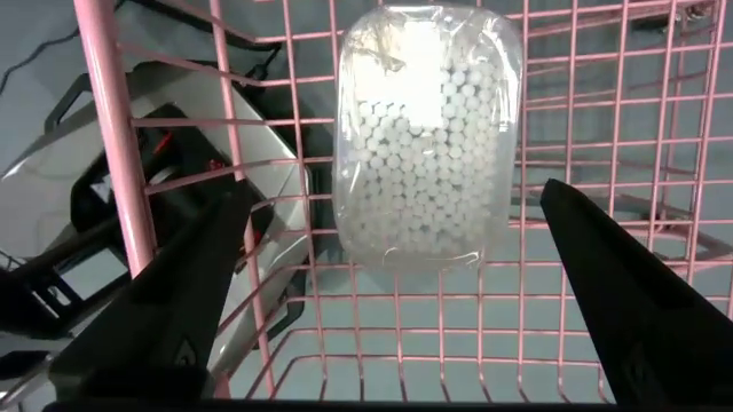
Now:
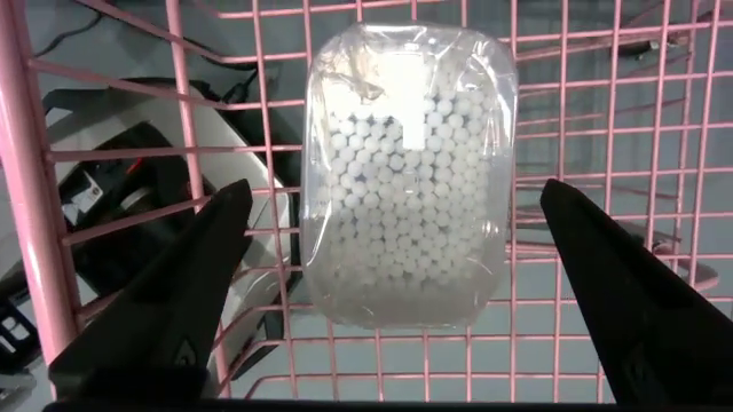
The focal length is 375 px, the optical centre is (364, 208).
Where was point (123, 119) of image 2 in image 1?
[152, 100]
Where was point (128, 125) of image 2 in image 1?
[156, 105]
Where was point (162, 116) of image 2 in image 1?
[185, 97]
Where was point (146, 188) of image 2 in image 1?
[172, 167]
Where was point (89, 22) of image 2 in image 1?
[114, 6]
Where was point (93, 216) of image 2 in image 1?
hidden
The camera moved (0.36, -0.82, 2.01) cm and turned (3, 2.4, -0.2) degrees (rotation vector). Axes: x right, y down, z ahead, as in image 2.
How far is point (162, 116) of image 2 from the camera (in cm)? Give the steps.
Same point in image 1: (185, 97)
Lens distortion: small
With the camera's turn undone = (185, 97) rotated by (-3, -2.4, 0.2) degrees = (168, 115)
Parallax in x = 168 - 162 = 6 px, too small to triangulate
Estimated depth ≈ 62.3 cm
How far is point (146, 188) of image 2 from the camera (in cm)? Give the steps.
Same point in image 1: (172, 167)
Lens distortion: small
With the camera's turn undone = (172, 167) rotated by (-3, -2.4, 0.2) degrees = (153, 185)
Parallax in x = 153 - 146 = 7 px, too small to triangulate
Estimated depth ≈ 67.4 cm
